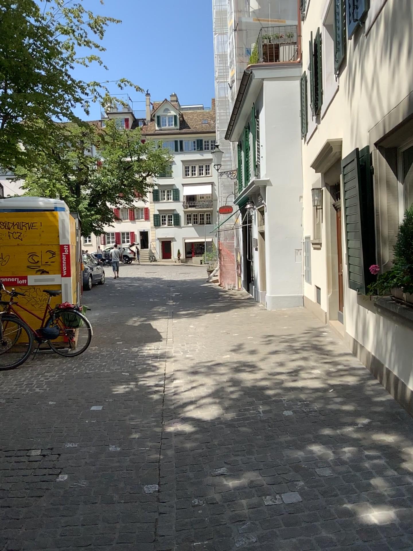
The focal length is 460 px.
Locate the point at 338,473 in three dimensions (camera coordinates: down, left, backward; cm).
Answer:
(127, -83, -293)

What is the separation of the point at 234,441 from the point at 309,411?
83 centimetres

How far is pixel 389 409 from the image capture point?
3.88 m

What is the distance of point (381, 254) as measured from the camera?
4.66 meters

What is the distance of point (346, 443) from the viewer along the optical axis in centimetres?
334

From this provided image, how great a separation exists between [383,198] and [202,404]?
2.71 m

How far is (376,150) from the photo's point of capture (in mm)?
4516

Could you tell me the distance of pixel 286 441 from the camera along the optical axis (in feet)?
11.4

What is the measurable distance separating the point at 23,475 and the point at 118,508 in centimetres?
82

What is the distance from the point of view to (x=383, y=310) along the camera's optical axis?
4.20m

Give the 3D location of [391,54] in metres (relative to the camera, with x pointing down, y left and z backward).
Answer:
(-1.81, -1.52, -3.79)

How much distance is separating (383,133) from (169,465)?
327cm

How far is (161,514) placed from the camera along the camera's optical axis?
266 centimetres

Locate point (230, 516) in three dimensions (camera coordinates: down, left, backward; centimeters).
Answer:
(137, -13, -259)

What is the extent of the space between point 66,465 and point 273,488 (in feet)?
4.90

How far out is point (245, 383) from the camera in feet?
16.3

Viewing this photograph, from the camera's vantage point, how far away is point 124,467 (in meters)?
3.25
